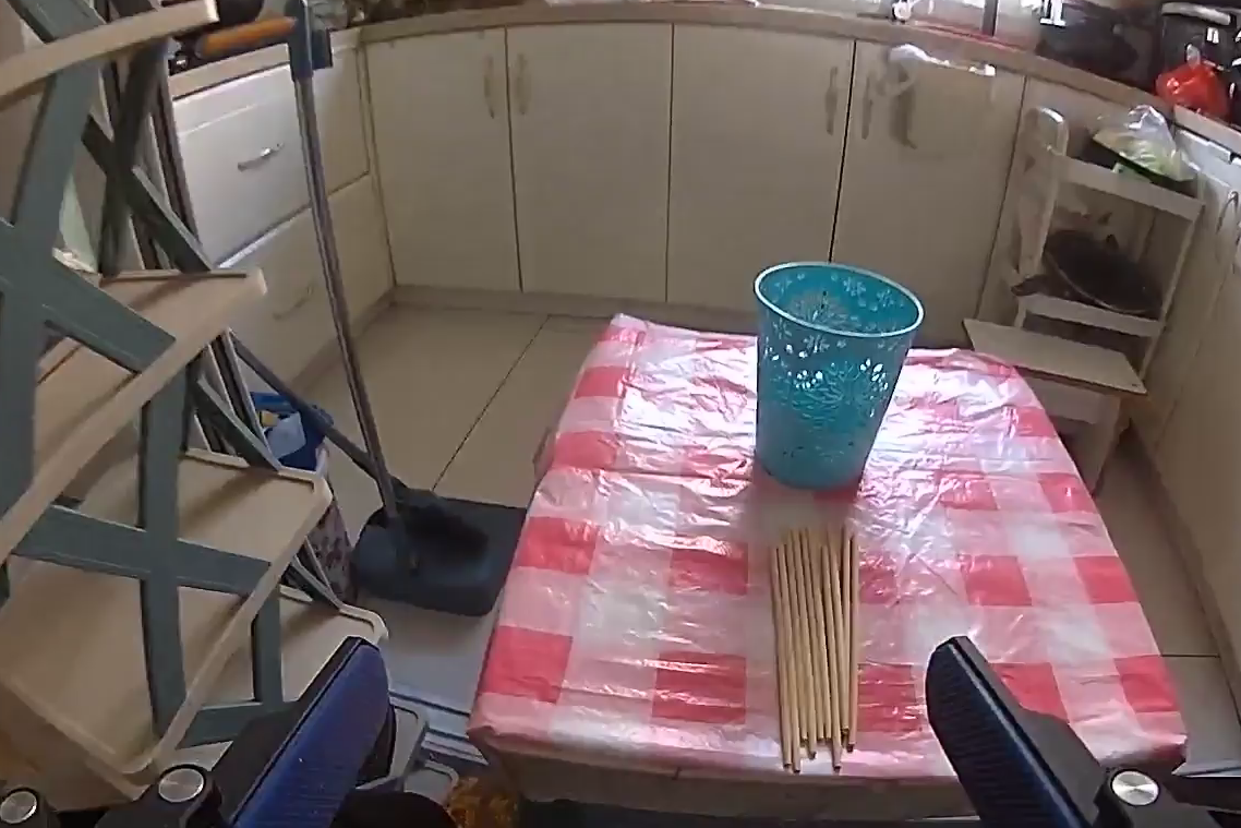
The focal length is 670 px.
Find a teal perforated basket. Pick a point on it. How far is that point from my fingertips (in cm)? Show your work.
Where the fingertips would meet: pixel (650, 630), depth ~ 13.1 cm
Teal perforated basket: pixel (822, 418), depth ~ 50.7 cm
Ahead = object depth - fingertip depth = 50.7 - 13.1 = 37.6 cm
Right of the fingertips ~ 13.2 cm
Down from the fingertips ~ -6.3 cm
Distance = sqrt(ahead**2 + right**2 + down**2) = sqrt(37.6**2 + 13.2**2 + (-6.3)**2) = 40.3 cm
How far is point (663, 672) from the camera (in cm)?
41.2
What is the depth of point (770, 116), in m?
1.260
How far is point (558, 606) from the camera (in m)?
0.452
